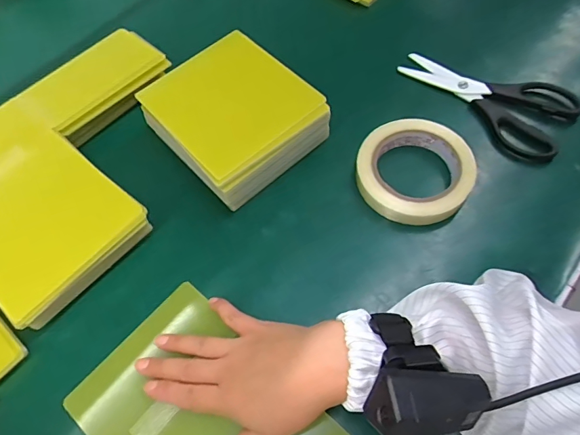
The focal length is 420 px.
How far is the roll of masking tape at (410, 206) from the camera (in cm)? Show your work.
Edges: (355, 172), (477, 172)
Physical span ≈ 12.0 cm
Span in pixels = 477 - 355 = 122 px
Depth = focal length * physical span / span in pixels = 420 * 12.0 / 122 = 41.3 cm
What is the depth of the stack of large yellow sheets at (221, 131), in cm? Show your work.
Edges: (180, 158), (291, 71)
Physical span ≈ 14.6 cm
Span in pixels = sqrt((291 - 180)^2 + (158 - 71)^2) = 141 px
Depth = focal length * physical span / span in pixels = 420 * 14.6 / 141 = 43.5 cm
